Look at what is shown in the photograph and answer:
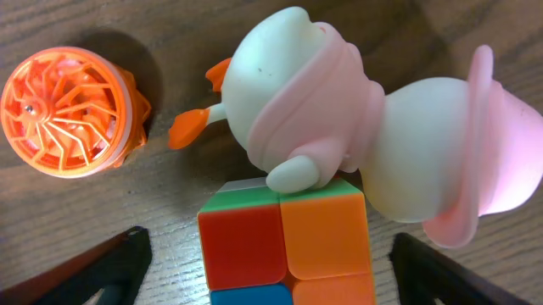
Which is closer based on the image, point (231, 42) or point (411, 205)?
point (411, 205)

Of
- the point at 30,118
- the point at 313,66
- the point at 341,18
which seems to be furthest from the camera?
the point at 341,18

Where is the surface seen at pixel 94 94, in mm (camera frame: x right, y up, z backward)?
(-68, 22, -107)

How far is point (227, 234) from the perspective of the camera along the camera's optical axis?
0.081 metres

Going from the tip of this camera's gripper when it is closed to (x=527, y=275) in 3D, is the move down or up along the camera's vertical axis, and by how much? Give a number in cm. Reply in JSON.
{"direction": "down", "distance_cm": 2.4}

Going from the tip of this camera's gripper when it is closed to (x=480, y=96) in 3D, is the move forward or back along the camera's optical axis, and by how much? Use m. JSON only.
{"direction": "back", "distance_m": 0.020}

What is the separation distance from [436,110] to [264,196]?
0.058m

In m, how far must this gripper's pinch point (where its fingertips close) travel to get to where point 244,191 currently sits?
0.022

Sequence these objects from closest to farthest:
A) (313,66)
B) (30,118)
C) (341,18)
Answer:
(313,66)
(30,118)
(341,18)

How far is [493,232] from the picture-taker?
129 millimetres

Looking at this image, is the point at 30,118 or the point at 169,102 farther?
the point at 169,102

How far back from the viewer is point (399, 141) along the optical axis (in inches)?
3.41

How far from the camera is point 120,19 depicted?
12.7cm

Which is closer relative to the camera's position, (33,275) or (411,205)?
(411,205)

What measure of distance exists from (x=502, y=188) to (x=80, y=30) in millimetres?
177

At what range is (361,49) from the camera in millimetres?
125

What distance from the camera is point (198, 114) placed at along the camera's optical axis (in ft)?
0.344

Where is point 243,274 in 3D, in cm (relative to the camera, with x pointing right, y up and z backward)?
(-0.7, -3.7, -8.1)

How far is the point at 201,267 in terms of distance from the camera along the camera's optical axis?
0.134 m

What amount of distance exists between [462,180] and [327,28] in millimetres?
60

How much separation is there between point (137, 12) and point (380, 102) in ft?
0.378

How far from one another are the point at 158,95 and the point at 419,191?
11.5 cm

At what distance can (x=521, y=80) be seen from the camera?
125 mm

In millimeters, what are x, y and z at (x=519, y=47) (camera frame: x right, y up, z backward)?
(114, 47, -124)

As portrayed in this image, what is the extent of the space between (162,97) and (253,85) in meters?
0.065

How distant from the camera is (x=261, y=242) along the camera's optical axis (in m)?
0.080

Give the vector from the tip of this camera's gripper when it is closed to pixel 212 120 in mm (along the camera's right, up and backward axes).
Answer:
(-21, 46, -9)
